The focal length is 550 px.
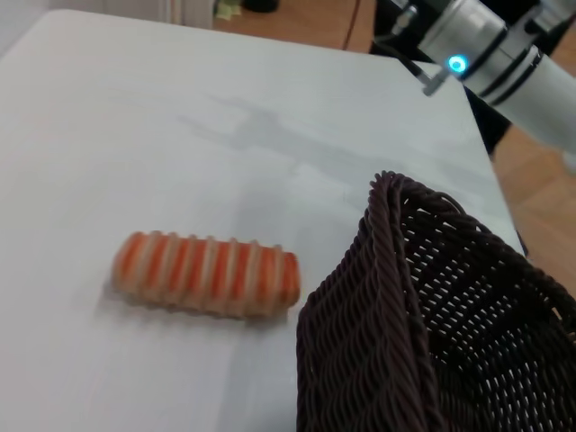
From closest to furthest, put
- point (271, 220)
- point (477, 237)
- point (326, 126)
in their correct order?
1. point (477, 237)
2. point (271, 220)
3. point (326, 126)

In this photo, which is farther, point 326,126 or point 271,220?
point 326,126

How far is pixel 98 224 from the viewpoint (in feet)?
1.526

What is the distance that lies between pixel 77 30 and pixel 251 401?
54.5cm

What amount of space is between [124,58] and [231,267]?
1.252ft

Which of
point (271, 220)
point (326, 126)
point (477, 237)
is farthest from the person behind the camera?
point (326, 126)

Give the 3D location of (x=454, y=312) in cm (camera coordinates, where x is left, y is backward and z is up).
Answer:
(-12.8, -40.8, -7.0)

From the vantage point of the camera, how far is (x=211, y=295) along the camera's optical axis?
0.397 meters

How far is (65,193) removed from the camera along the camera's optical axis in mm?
486

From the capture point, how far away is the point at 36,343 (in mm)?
379

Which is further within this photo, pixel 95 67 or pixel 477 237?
pixel 95 67

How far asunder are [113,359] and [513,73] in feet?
1.168

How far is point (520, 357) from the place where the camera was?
0.377 metres

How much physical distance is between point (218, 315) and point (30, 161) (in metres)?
0.242

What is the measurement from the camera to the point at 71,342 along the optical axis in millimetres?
383

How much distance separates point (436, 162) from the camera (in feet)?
1.951

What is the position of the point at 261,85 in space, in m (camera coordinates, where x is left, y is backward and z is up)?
(0.025, -0.661, 0.160)

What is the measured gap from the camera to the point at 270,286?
1.283 feet

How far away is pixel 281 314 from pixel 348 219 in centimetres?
13.3

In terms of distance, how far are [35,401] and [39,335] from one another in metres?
0.050

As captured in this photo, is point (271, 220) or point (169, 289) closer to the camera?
point (169, 289)

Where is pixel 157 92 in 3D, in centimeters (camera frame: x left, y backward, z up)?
(14.1, -62.2, 14.3)

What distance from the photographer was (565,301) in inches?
14.28
